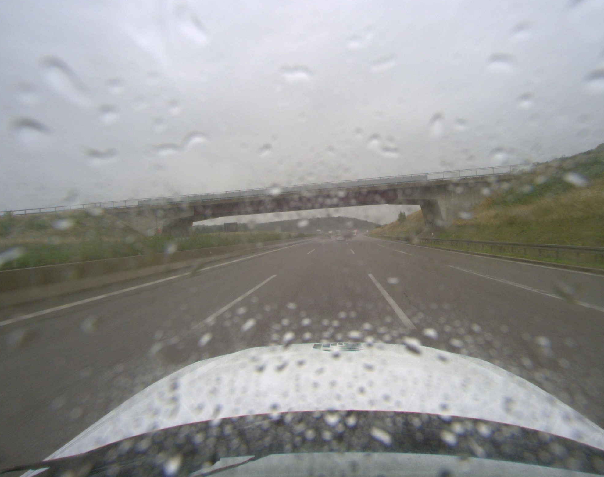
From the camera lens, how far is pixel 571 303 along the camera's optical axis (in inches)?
218

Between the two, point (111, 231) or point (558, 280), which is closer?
point (558, 280)

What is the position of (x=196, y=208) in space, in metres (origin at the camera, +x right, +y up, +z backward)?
(-17.35, 5.13, -51.92)

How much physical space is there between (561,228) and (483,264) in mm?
10779

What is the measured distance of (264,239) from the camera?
99.1 ft

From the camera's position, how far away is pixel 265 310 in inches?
238

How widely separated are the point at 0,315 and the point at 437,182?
4352 cm

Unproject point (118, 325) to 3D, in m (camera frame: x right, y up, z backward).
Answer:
(-3.06, -1.45, -5.41)

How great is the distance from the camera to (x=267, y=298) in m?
6.98

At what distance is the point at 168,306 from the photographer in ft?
22.3

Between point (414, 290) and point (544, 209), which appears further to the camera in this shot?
point (544, 209)

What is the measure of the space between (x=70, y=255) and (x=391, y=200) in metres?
46.1

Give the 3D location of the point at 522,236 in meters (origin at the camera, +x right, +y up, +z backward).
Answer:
(17.13, 0.15, -21.22)

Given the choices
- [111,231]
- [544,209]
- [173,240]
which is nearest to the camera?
[173,240]

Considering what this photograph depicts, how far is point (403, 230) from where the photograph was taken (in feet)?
234

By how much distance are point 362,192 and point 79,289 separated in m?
40.3

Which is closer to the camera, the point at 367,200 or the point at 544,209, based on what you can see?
the point at 544,209

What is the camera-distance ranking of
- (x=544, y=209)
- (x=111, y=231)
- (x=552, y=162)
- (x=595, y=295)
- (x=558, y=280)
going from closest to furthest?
(x=595, y=295) < (x=558, y=280) < (x=544, y=209) < (x=552, y=162) < (x=111, y=231)

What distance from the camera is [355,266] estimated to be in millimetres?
12943

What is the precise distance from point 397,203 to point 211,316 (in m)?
51.2

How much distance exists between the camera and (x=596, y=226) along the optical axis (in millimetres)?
15355

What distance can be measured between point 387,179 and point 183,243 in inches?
1334

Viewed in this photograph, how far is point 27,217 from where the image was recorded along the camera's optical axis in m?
52.5
